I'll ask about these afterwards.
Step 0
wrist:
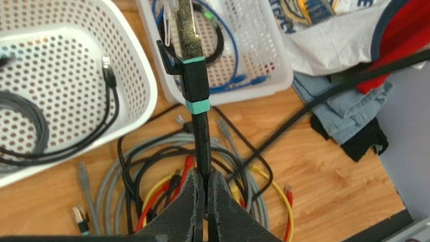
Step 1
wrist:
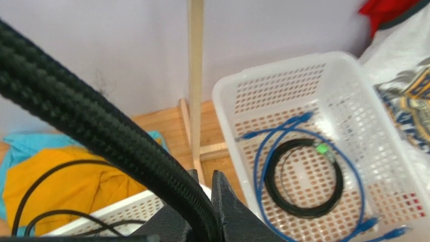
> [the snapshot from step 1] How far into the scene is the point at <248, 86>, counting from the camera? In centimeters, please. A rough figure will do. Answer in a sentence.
It's 55 centimetres away.
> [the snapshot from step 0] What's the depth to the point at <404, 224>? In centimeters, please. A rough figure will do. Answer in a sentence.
The point at <404, 224> sits about 72 centimetres away.
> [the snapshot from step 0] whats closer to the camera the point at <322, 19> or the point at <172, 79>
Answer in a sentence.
I'd say the point at <172, 79>.
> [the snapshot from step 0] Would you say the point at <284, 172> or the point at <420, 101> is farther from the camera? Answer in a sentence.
The point at <420, 101> is more distant.
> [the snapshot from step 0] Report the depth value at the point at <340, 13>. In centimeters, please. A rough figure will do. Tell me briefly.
Around 65 centimetres.
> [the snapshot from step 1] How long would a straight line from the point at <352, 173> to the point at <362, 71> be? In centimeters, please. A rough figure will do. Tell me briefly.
~18 centimetres
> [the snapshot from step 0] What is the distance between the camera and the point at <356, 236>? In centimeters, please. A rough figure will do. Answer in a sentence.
The point at <356, 236> sits about 64 centimetres away.
